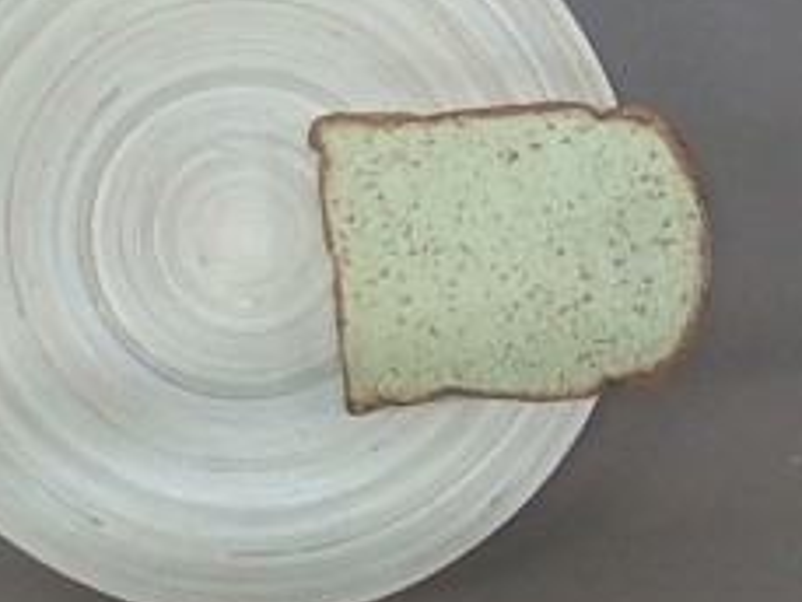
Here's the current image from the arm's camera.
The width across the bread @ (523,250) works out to 0.14m.
